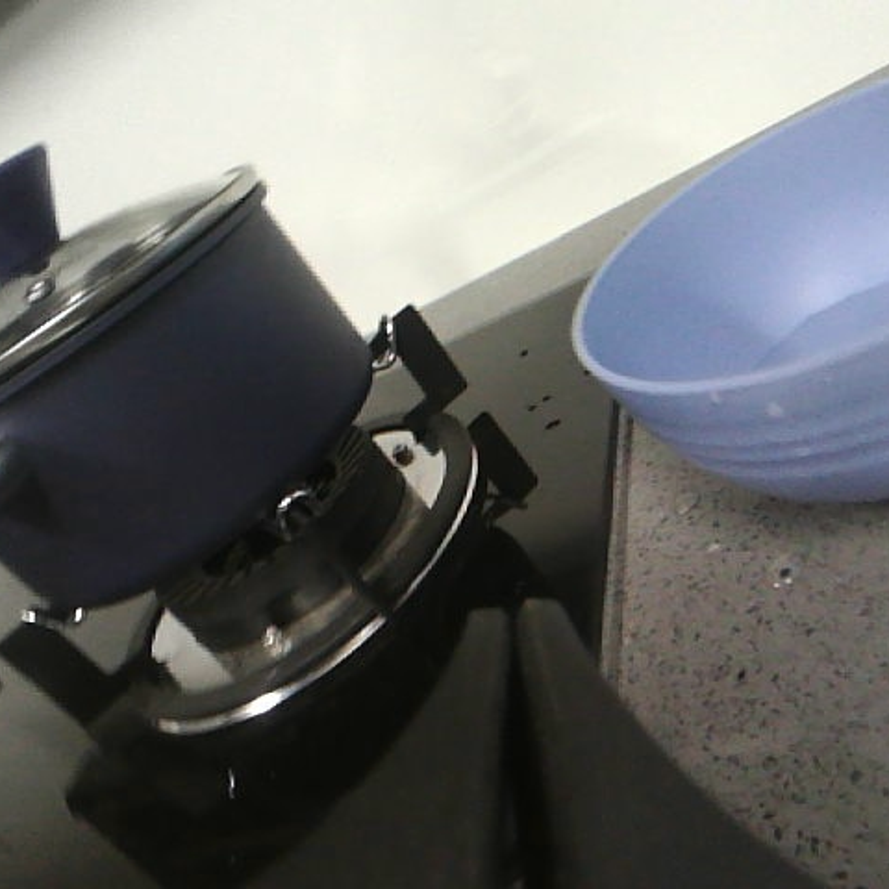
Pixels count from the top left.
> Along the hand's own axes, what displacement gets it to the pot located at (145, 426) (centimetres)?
11.6 cm left / 3.0 cm down / 17.1 cm forward
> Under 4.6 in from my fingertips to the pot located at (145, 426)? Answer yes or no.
No
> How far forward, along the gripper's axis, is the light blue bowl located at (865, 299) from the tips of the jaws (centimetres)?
20.4 cm
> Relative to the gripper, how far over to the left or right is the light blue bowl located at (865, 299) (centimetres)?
11.9 cm right
